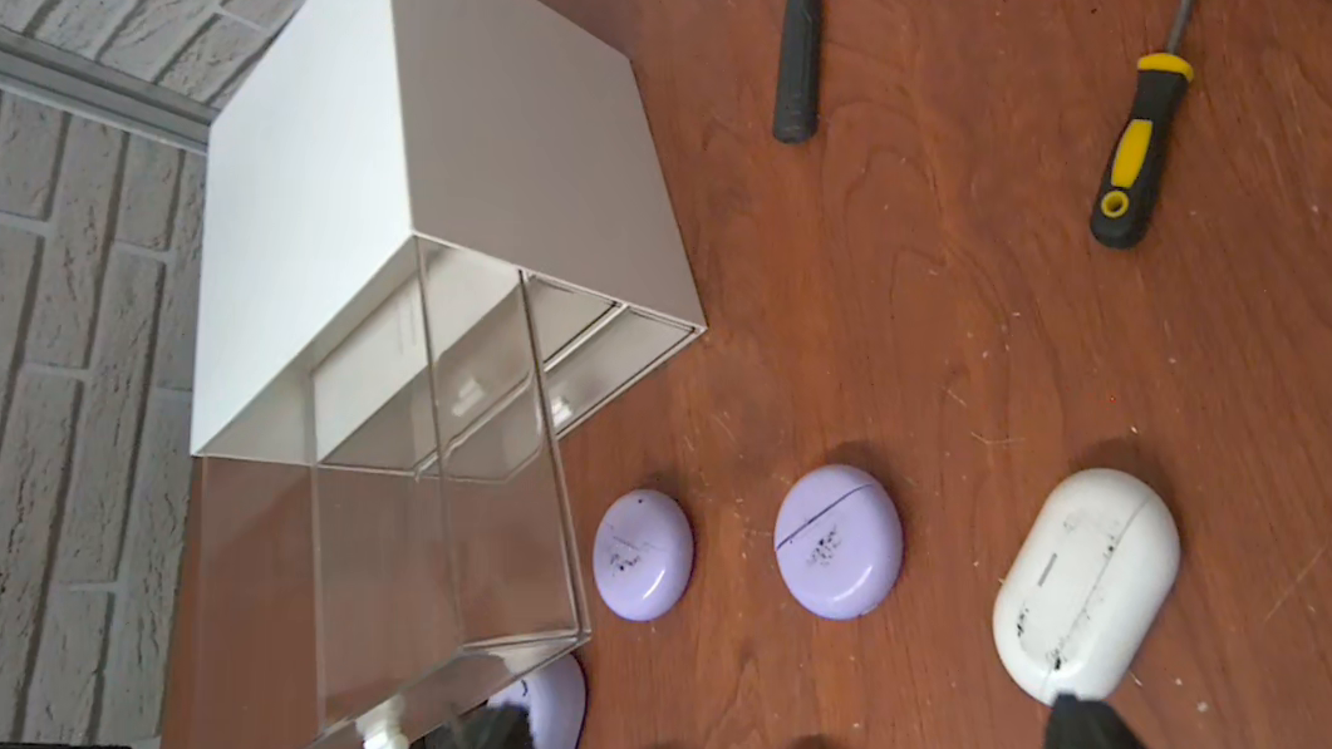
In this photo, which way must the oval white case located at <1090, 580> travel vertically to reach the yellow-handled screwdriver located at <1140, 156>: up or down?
Up
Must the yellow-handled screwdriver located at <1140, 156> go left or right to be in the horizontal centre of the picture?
Left
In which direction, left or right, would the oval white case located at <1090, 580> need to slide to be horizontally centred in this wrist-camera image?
Left
